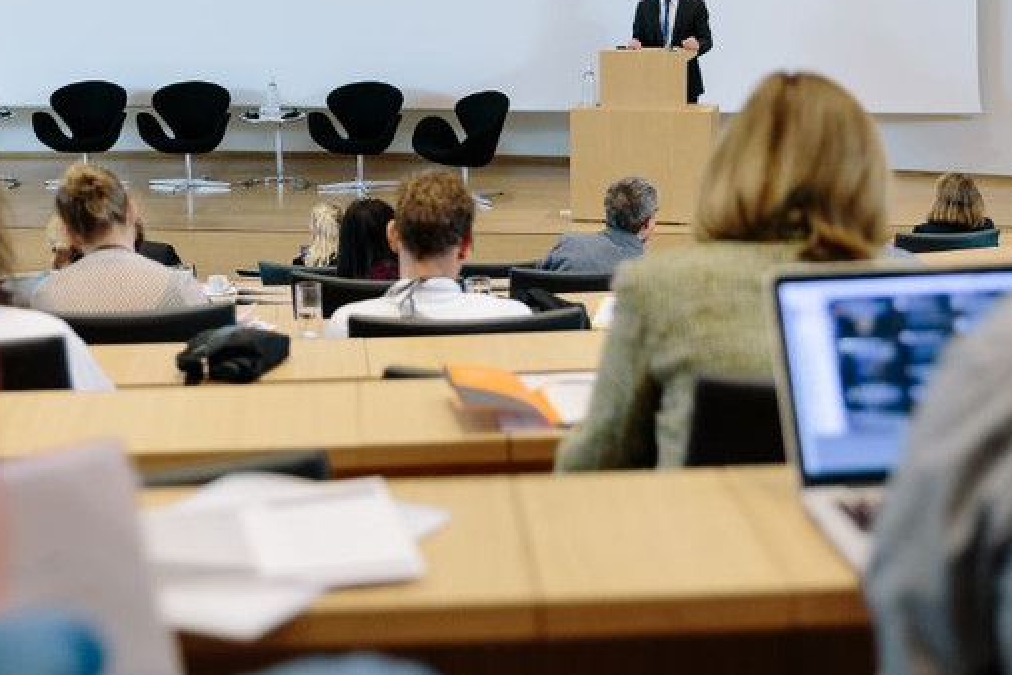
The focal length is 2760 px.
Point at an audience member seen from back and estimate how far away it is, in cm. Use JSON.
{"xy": [718, 281], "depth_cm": 324.0}
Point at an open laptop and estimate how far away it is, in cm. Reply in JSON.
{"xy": [869, 371], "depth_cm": 278.9}
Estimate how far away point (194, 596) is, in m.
2.397
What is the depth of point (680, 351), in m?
3.213
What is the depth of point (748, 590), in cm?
240.5
